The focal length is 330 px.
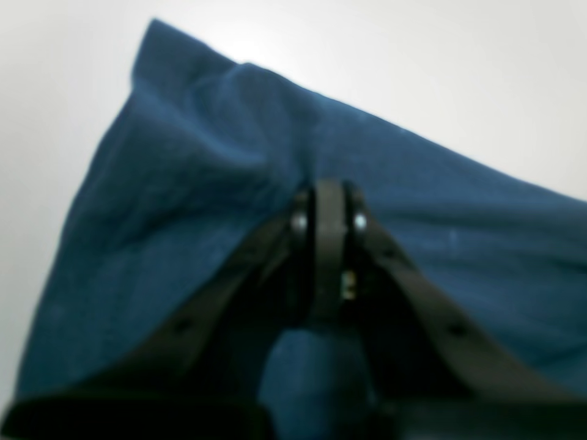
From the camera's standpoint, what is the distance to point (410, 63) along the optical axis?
0.417 ft

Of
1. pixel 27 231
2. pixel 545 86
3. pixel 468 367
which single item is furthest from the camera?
pixel 545 86

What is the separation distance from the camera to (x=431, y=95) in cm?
12.8

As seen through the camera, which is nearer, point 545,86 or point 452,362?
point 452,362

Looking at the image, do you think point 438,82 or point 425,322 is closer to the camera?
point 425,322

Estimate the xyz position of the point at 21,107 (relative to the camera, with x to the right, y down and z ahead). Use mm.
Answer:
(-76, -31, 98)

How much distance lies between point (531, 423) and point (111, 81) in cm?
12.9

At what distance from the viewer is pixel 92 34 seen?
10.4 centimetres

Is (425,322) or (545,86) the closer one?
(425,322)

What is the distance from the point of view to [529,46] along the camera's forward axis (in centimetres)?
13.8

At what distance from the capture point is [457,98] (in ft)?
0.428

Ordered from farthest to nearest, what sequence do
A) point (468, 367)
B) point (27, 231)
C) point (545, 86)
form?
point (545, 86) → point (27, 231) → point (468, 367)

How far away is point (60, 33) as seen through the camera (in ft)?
0.333

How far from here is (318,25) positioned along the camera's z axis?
12.1 cm

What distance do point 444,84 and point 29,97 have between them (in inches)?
5.50

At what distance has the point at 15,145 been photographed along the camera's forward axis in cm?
9.7

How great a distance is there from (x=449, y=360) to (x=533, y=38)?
156 mm

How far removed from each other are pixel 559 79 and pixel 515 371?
149 millimetres

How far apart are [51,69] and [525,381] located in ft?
0.451

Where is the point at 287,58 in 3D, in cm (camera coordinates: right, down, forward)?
(-0.2, -5.7, 11.8)

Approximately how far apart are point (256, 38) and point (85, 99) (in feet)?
0.189

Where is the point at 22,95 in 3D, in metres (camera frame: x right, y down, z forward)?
(-0.075, -0.035, 0.098)

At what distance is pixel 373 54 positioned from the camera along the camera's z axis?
0.124 meters
